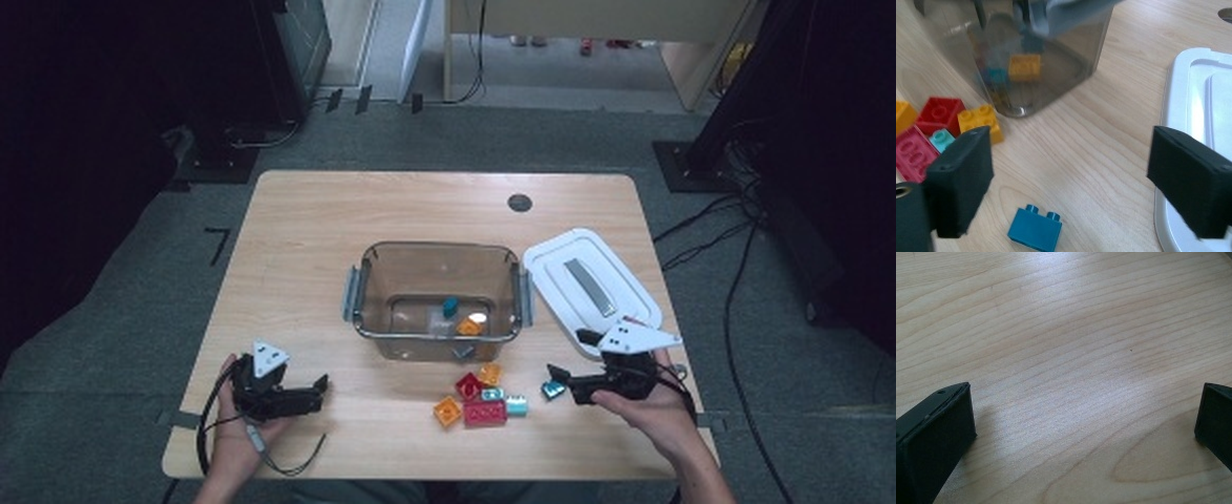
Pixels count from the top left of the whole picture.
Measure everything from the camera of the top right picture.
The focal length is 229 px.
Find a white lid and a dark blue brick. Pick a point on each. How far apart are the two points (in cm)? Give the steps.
White lid: pixel (1197, 89), depth ~ 22.8 cm
Dark blue brick: pixel (1036, 230), depth ~ 14.9 cm
Gap in the image plane ~ 18.9 cm
Depth gap = 22.8 - 14.9 = 7.9 cm
Straight-line distance = sqrt(gap in the image plane**2 + depth gap**2) = sqrt(18.9**2 + 7.9**2) = 20.5 cm
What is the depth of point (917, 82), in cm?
25.8
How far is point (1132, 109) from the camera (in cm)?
22.3
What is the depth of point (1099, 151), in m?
0.196
